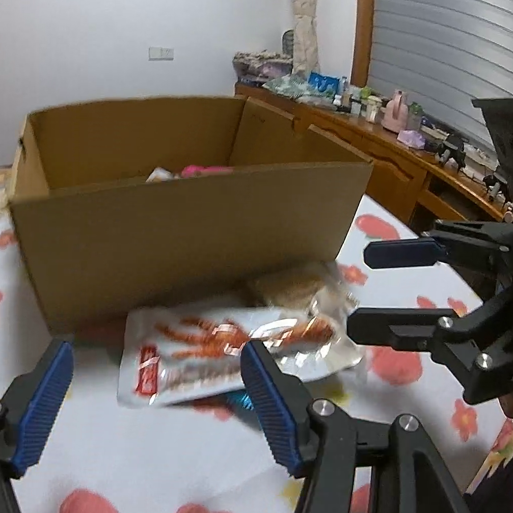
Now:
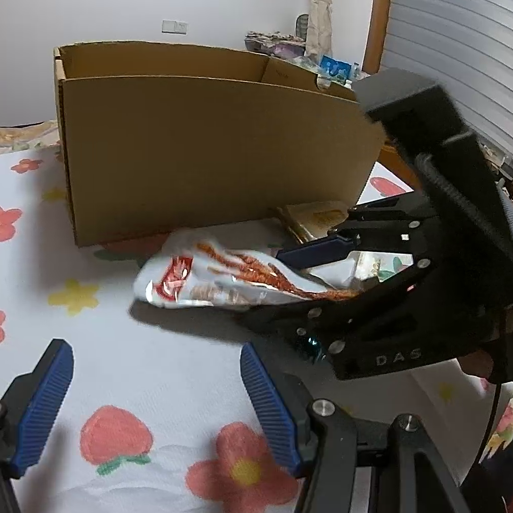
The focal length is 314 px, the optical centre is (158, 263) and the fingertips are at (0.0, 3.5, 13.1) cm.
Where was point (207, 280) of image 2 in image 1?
[175, 366]
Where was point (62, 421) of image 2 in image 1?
[45, 499]
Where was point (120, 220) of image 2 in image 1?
[88, 311]
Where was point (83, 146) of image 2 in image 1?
[41, 258]
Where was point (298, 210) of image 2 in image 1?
[267, 282]
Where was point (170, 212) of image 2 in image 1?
[135, 299]
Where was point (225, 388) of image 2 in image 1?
[183, 472]
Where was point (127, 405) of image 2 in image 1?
[97, 487]
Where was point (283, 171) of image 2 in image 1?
[248, 247]
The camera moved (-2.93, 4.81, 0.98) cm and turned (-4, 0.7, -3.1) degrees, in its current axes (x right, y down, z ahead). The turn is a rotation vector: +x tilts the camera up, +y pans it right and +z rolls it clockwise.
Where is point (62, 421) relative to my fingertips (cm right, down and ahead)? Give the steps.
Same point in image 1: (45, 499)
Lens distortion: too large to triangulate
Depth by eye ≈ 13.7 cm
Right of the camera ≈ -4.8 cm
Down from the camera ≈ 7.9 cm
Offset = (right, down, depth) - fingertips = (-4.8, 7.9, 13.7) - (0.0, 3.5, 13.1) = (-4.8, 4.4, 0.6) cm
Is that point where the fingertips would close? no
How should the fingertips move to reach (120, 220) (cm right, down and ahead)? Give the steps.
Same point in image 1: (88, 311)
Lens distortion: small
Corrected for the turn = (88, 311) rotated by (4, -0.7, 3.1) degrees = (83, 285)
Shift in y = 285 - 220 = 65 px
Pixels from centre = 285 - 263 = 22 px
Depth = (focal length · move down - pixels from centre · move ahead) / shift = (314 · 4.81 - 22 · 0.98) / 65 = (1510.34 - 21.56) / 65 = 1488.78 / 65 = 22.9 cm
Right of the camera = (x - centre x) · depth / focal length = (120 - 158) · 22.9 / 314 = -2.8 cm
Down from the camera = (y - centre y) · depth / focal length = (220 - 263) · 22.9 / 314 = -3.1 cm
Offset = (right, down, depth) - fingertips = (-2.8, -3.1, 22.9) - (0.0, 3.5, 13.1) = (-2.8, -6.6, 9.8) cm
Is that point where the fingertips would close? no
